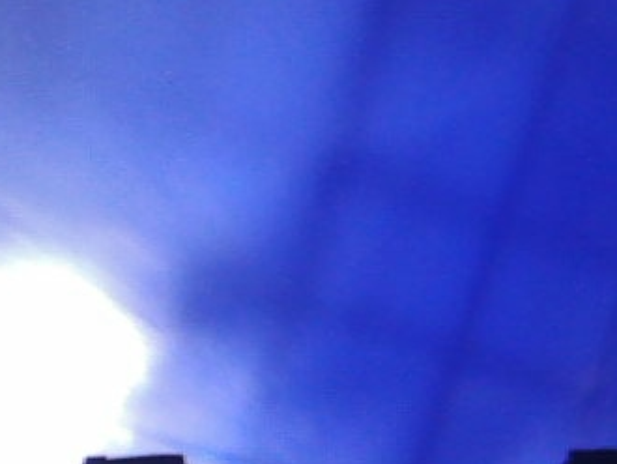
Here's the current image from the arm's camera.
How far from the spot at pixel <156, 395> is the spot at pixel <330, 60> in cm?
6.7 cm or so.

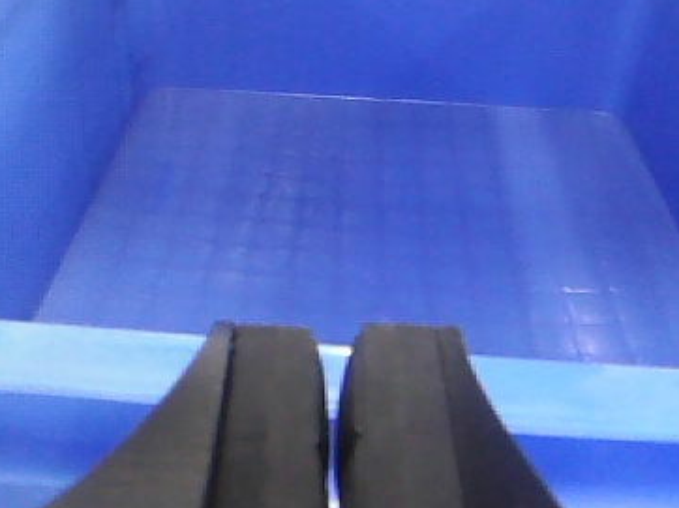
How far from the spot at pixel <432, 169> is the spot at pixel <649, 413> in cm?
35.8 cm or so.

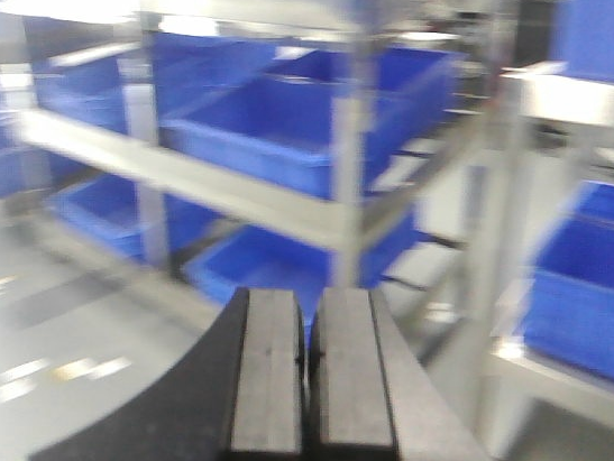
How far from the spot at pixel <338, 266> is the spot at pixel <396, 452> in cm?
111.8 cm or so.

